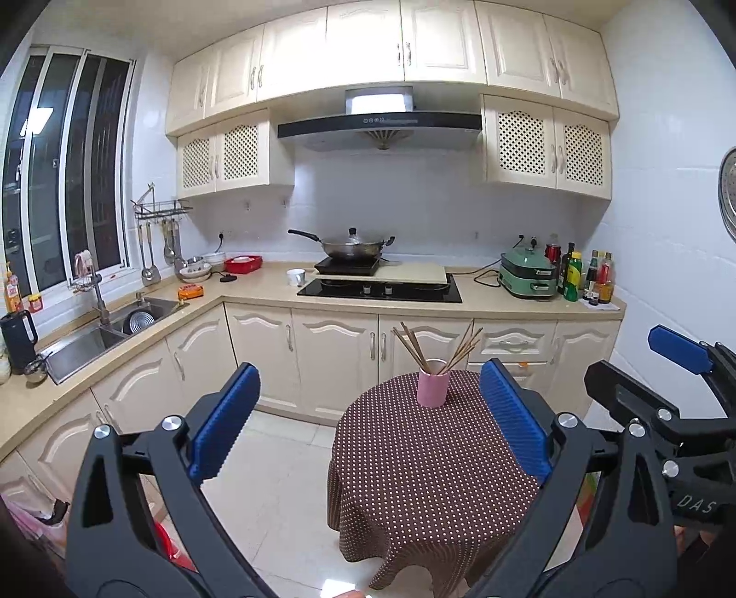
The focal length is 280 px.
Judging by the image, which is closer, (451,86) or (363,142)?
(451,86)

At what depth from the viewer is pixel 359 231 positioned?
5.482 ft

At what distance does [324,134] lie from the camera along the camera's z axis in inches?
44.23

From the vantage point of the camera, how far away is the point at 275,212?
5.667 ft

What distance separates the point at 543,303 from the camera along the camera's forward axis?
1123mm

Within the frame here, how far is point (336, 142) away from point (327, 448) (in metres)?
1.61

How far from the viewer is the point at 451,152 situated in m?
1.43

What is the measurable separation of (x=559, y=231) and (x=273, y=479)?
205.7 centimetres

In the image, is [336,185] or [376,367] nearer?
[376,367]

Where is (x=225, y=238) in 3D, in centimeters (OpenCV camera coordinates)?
(-105.1, -33.1, 185.6)

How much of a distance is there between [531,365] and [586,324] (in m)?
0.32

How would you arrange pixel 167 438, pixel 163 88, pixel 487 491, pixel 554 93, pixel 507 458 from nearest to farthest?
pixel 167 438 < pixel 487 491 < pixel 507 458 < pixel 554 93 < pixel 163 88

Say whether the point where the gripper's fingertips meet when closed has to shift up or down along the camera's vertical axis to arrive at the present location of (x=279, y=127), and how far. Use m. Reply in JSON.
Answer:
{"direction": "up", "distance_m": 0.735}

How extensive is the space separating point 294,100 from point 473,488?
1630 millimetres

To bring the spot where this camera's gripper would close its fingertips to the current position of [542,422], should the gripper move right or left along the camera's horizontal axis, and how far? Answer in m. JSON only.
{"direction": "right", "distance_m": 0.052}

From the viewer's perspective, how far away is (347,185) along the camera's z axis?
1599mm

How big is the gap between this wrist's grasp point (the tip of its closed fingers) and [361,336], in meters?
1.11

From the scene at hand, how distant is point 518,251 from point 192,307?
1.60 m

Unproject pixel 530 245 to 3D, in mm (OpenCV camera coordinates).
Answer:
(950, -227, 1486)

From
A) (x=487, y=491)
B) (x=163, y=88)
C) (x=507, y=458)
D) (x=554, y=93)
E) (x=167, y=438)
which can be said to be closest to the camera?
(x=167, y=438)

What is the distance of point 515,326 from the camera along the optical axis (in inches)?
42.40

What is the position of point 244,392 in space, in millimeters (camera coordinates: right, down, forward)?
(-50, 43, 99)

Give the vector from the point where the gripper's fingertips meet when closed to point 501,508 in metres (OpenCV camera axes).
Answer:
(0.246, 0.385, 0.230)

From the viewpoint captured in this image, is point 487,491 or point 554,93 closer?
point 487,491

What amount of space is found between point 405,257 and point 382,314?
58.2 centimetres

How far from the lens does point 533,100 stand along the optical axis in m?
0.96

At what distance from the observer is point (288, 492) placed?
996mm
